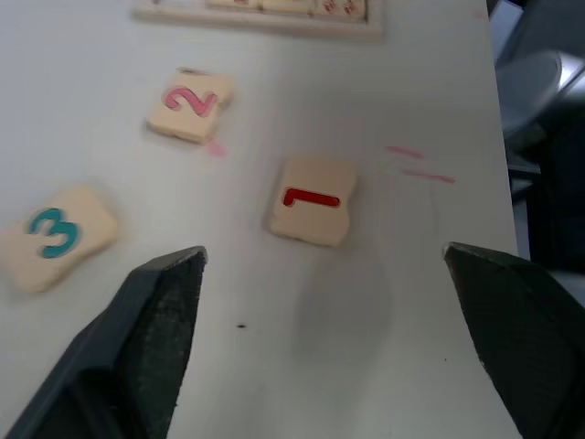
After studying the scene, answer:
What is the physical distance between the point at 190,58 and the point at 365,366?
15.5 centimetres

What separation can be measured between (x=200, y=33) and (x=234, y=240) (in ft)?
0.378

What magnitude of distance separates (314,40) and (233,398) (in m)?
0.165

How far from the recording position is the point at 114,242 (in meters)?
0.129

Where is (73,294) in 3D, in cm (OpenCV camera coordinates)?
(-7.4, 2.6, 12.0)

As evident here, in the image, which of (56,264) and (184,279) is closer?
(184,279)

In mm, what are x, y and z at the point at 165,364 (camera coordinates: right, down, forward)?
(-25, 29, 71)

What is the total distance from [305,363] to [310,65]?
135mm

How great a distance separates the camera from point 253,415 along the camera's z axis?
105 mm

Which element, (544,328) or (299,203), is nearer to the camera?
(544,328)

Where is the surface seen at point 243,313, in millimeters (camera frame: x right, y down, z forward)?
(-16, 32, 119)

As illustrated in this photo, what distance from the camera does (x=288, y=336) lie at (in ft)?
0.383

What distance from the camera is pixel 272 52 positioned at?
17.8cm

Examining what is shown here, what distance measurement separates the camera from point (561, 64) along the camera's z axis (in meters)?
0.330

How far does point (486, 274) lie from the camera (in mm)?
81

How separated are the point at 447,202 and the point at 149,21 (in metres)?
0.169

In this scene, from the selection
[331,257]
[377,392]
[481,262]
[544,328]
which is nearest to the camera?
[544,328]

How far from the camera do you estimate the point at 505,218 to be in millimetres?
143

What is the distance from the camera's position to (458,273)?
9.3 cm

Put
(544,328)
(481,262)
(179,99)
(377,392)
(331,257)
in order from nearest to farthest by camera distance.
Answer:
(544,328)
(481,262)
(377,392)
(331,257)
(179,99)

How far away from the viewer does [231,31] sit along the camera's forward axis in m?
0.182

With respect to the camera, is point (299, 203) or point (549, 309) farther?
point (299, 203)
